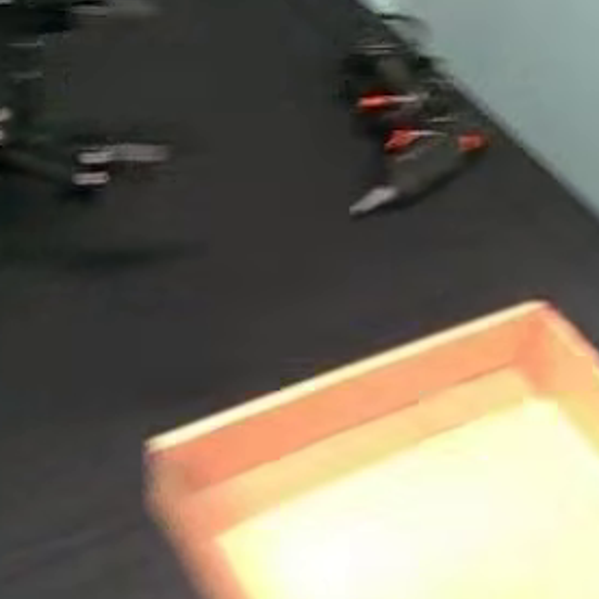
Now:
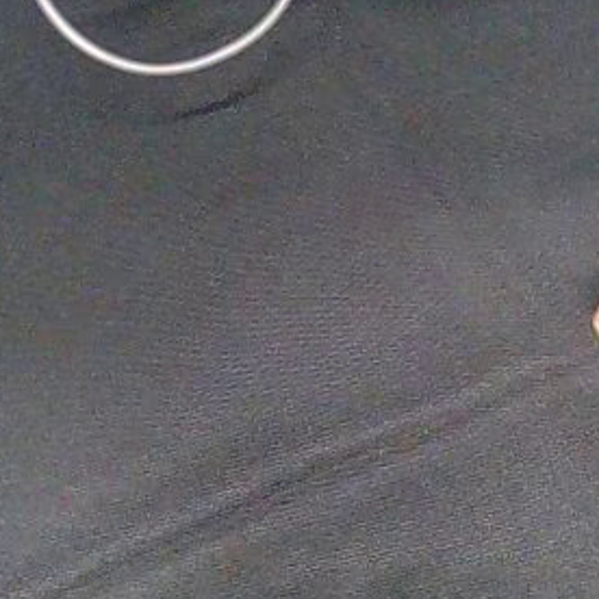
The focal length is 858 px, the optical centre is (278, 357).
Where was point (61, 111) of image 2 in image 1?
out of view
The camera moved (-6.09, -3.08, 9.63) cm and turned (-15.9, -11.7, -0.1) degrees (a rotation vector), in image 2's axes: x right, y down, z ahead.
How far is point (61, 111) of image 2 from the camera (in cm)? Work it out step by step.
In image 1: out of view, so can't triangulate
Depth by eye ≈ 28.2 cm
